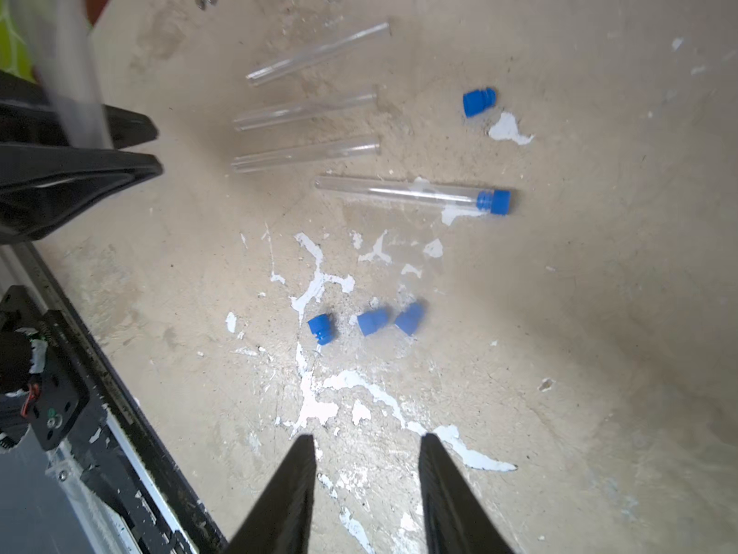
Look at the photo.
Give me the depth of the blue stopper @ (497, 203). [cm] A rough figure will do.
21
Can you estimate how far the spot at pixel (680, 249) is from the blue stopper @ (497, 203) in cm? A rough figure will do.
11
Now determine: the spot at pixel (363, 337) or the spot at pixel (154, 218), which is farther from the camera?
spot at pixel (154, 218)
Is the gap between the camera and the spot at pixel (390, 500) smaller than 30cm? Return a boolean.
True
What is the depth value of the spot at pixel (674, 518) in cm? A rough figure will do.
17
